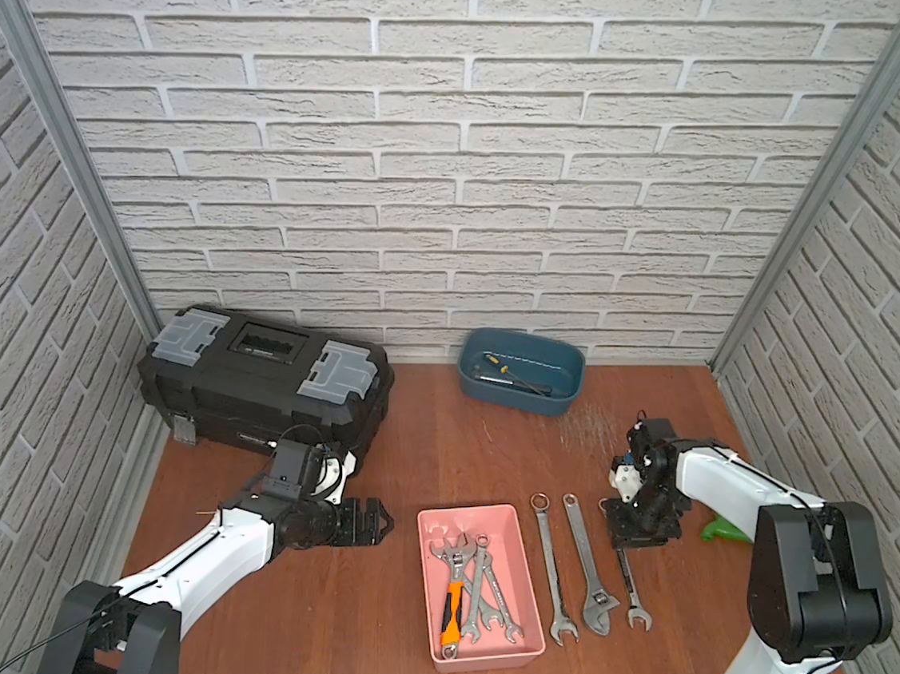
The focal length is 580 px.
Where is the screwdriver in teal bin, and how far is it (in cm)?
(506, 369), 120.3 cm
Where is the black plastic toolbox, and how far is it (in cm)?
(295, 386), 94.2 cm
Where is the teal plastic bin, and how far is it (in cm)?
(523, 370), 121.0 cm
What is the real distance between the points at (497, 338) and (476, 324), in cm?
5.3
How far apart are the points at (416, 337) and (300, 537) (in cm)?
63.6
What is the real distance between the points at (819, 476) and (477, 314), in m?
0.663
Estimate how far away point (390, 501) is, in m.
1.015
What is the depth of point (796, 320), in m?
1.031
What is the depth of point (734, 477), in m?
0.612
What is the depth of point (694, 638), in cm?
87.8
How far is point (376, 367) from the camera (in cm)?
98.3
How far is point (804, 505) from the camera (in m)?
0.532
